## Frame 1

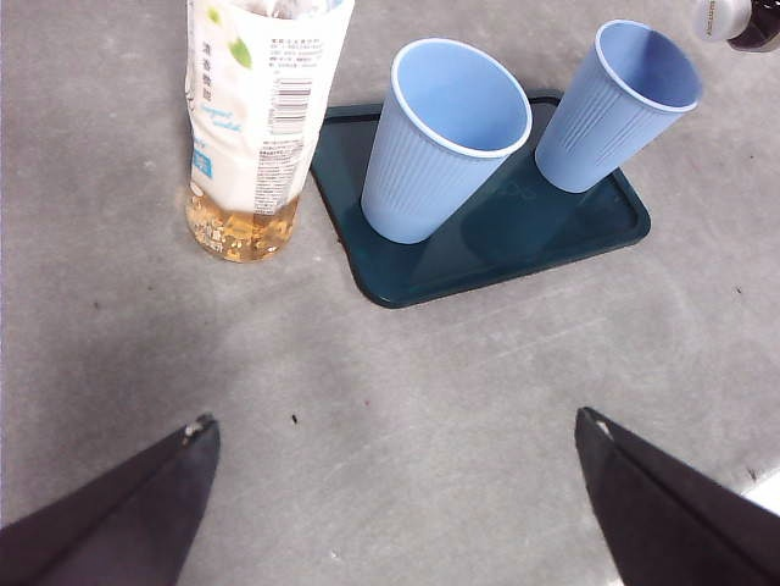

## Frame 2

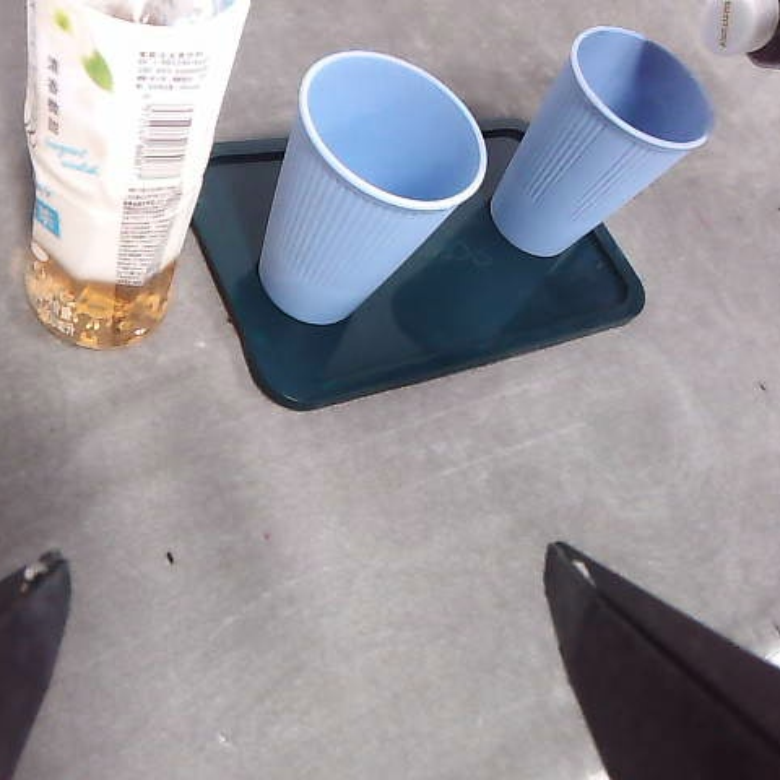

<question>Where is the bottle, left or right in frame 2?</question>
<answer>right</answer>
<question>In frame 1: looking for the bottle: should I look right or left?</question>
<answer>right</answer>
